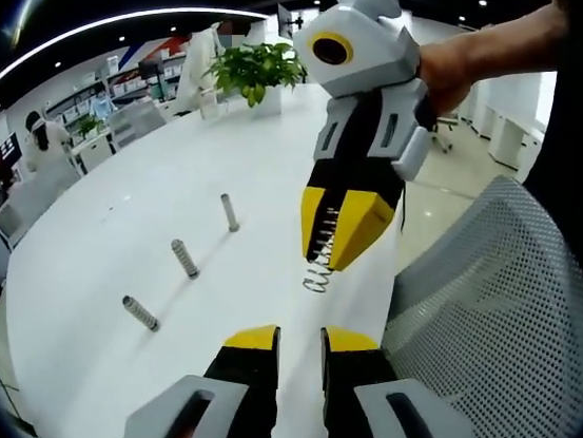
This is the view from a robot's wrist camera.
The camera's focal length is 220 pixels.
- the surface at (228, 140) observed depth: 24.9 inches
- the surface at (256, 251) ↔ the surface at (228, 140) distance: 18.5 inches
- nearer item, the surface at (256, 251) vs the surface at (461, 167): the surface at (256, 251)
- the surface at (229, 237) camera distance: 12.1 inches
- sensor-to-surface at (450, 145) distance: 97.0 inches
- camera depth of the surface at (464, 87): 5.0 inches
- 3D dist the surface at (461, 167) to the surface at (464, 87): 110.7 inches
